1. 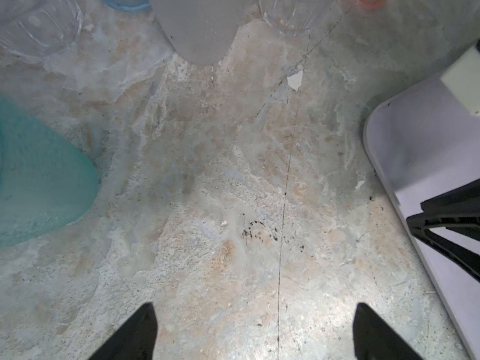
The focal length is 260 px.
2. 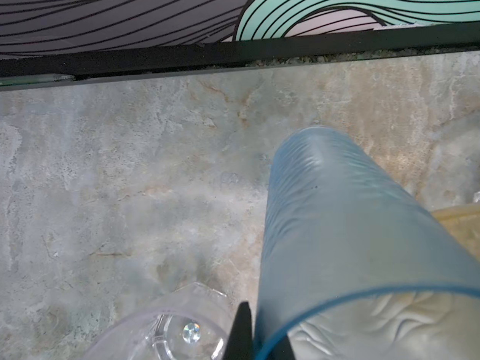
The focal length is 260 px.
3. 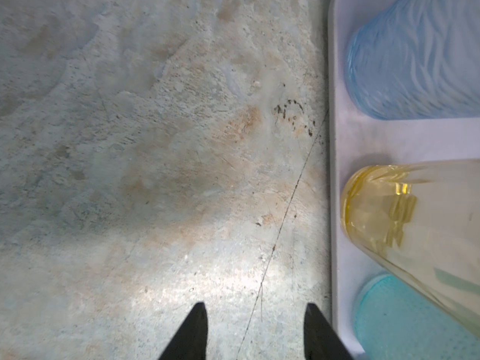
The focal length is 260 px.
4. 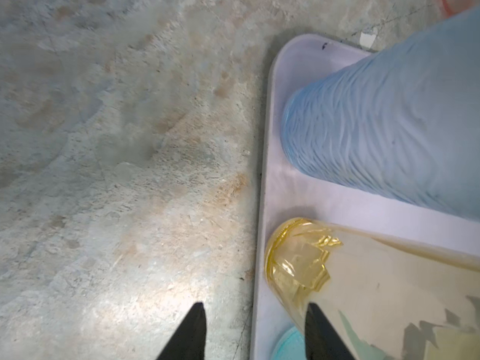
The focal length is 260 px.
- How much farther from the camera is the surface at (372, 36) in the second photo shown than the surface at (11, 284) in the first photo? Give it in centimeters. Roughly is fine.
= 5
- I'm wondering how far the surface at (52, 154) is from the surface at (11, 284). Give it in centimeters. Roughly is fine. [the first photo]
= 13
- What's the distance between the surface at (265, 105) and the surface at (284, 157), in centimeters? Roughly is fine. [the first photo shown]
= 5
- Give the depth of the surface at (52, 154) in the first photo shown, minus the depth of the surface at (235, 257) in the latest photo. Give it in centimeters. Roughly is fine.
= -4
